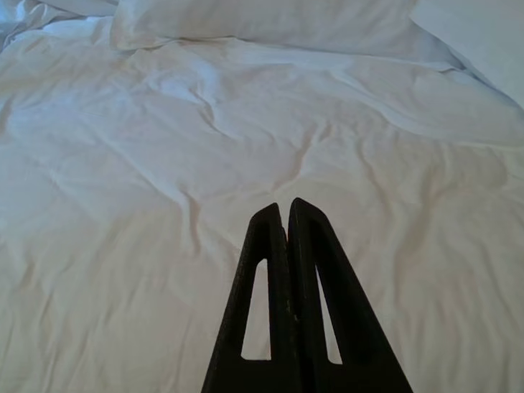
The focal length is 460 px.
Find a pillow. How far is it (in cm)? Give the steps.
Pixel: (327, 11)
Opposite edges: (118, 6), (407, 16)
Span in pixels = √((407 − 118)² + (16 − 6)²) = 289 px
True span ≈ 64.1 cm
Depth = focal length × true span ÷ span in pixels = 460 × 64.1 ÷ 289 = 102.0 cm
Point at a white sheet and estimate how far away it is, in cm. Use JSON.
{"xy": [5, 290], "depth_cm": 52.9}
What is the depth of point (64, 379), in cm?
46.7
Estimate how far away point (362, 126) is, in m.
0.774
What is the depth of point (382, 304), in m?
0.499
